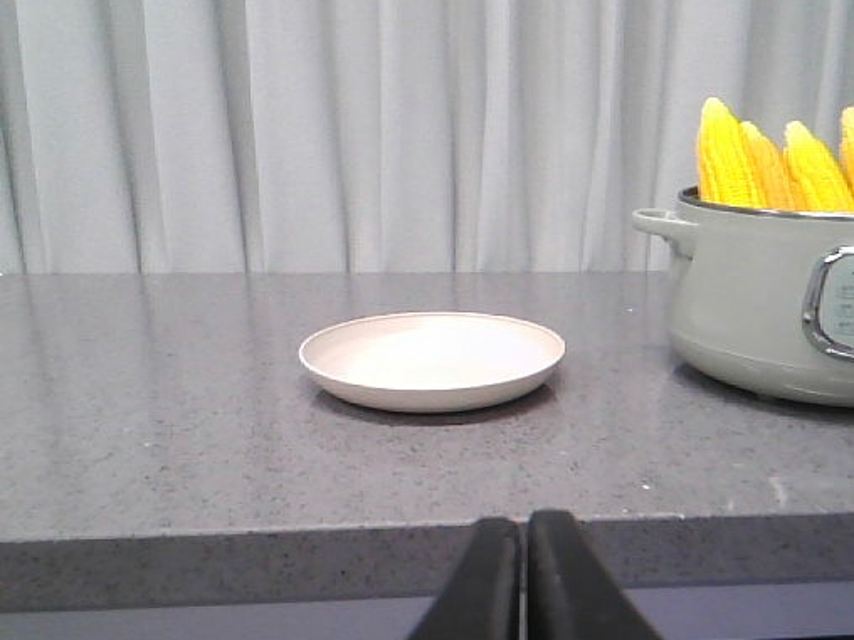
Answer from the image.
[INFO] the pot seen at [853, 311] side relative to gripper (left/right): right
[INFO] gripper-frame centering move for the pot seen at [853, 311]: right by 20.9 centimeters and down by 8.8 centimeters
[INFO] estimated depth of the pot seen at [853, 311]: 51.1 centimeters
